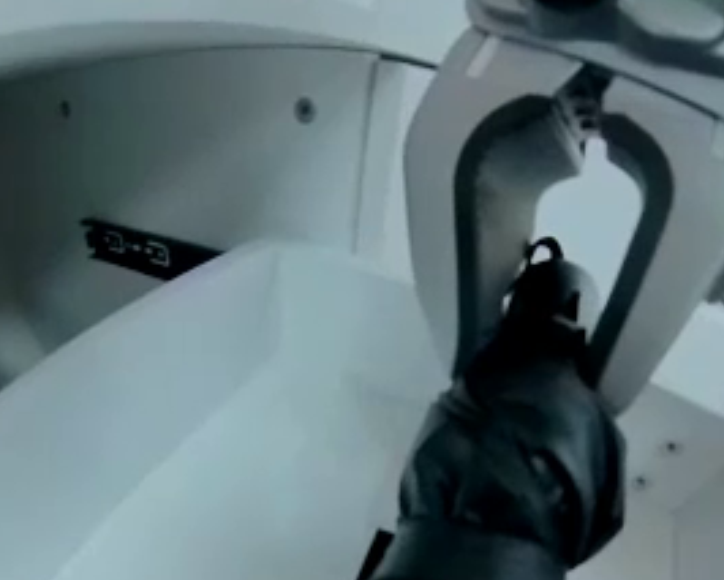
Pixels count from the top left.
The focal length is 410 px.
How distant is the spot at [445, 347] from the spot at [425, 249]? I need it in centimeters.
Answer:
3.5 centimetres
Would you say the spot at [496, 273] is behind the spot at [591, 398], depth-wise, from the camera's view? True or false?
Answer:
true
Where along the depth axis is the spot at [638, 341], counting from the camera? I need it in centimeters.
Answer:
9.9 centimetres
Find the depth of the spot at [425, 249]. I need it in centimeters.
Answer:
14.4 centimetres
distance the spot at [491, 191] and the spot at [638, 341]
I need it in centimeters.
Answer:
6.7 centimetres
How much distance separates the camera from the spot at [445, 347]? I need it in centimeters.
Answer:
14.7 centimetres
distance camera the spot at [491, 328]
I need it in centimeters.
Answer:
14.7 centimetres
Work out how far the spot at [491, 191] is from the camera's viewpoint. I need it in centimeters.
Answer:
13.8 centimetres
